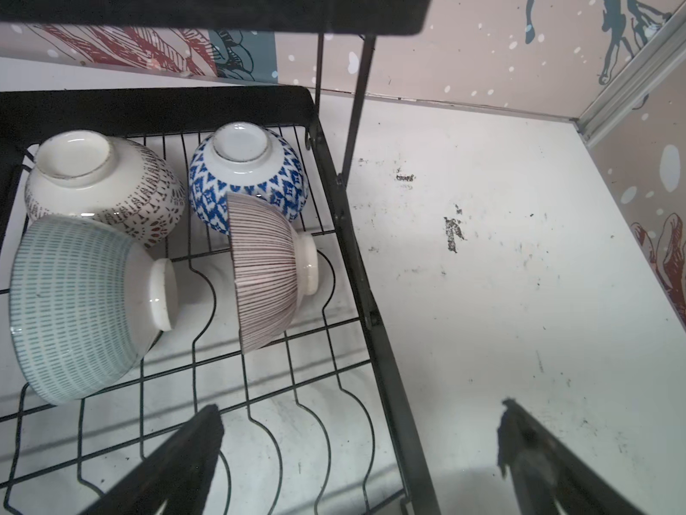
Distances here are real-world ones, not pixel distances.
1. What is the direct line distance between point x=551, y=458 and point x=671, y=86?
Around 624 mm.
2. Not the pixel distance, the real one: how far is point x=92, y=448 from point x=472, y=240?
Just about 391 mm.
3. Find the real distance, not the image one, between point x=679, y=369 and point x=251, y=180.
approx 502 mm
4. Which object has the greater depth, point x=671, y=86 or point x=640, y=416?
Point x=671, y=86 is the farther one.
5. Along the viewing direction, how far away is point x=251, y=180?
That's 257 mm.
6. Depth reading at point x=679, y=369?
It's about 306 mm away.
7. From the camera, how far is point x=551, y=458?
I'd say 66 mm.
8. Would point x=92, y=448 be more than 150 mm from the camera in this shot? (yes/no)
Yes
